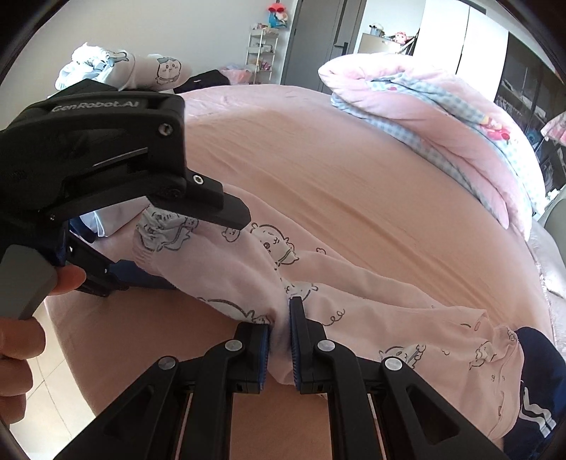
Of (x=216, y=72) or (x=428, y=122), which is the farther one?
(x=216, y=72)

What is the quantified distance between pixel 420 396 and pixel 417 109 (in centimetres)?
75.1

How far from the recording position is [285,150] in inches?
16.08

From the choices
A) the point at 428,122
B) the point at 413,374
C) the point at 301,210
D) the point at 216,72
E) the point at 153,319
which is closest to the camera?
the point at 413,374

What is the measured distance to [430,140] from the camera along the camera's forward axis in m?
0.533

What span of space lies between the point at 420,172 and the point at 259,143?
16.96 inches

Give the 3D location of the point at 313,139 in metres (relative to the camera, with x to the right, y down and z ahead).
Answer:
(0.073, -0.252, 0.473)

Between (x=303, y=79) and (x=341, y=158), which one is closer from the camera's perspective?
(x=341, y=158)

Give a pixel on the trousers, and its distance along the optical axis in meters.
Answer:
[389, 318], 0.174 meters

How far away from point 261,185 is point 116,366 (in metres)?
0.292

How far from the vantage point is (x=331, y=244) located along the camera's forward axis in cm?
25.6

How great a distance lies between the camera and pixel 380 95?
552mm

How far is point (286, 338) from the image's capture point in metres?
0.106

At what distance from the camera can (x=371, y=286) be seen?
198 millimetres

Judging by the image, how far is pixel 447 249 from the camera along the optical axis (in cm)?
29.3

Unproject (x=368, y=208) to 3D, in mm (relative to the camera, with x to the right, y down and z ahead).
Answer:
(134, -60, 322)

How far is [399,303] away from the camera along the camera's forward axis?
191 millimetres

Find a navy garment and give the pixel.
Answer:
(538,372)

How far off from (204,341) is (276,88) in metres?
1.181
